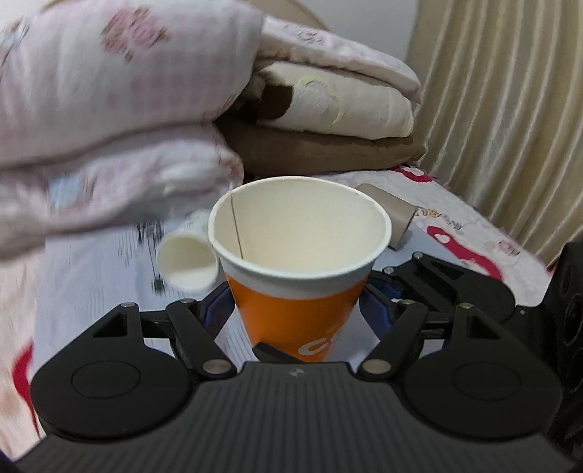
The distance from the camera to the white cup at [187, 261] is 260mm.
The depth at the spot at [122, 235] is 304mm.
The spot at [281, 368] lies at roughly 59mm from the camera.
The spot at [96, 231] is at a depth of 293mm.
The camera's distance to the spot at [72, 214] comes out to 258mm.
